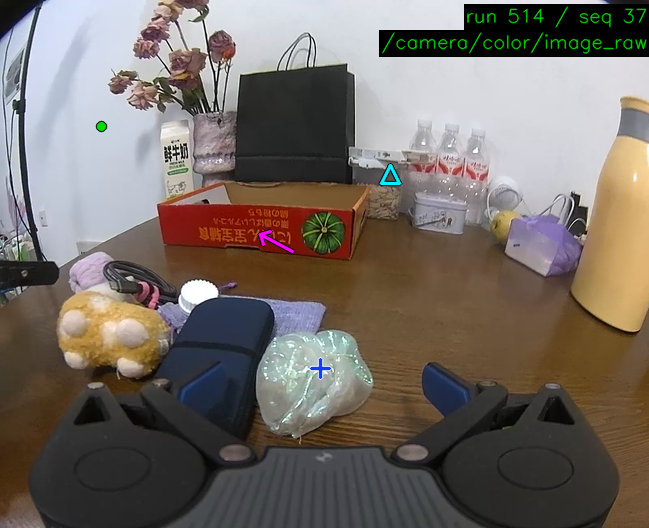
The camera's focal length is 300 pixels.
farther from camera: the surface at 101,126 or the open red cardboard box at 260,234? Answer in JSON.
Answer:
{"result": "surface at 101,126"}
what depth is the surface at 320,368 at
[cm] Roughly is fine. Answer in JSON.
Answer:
{"result_cm": 15}
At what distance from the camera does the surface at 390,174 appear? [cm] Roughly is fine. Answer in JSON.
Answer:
{"result_cm": 55}
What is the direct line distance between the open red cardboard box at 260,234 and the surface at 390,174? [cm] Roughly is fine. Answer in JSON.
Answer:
{"result_cm": 30}
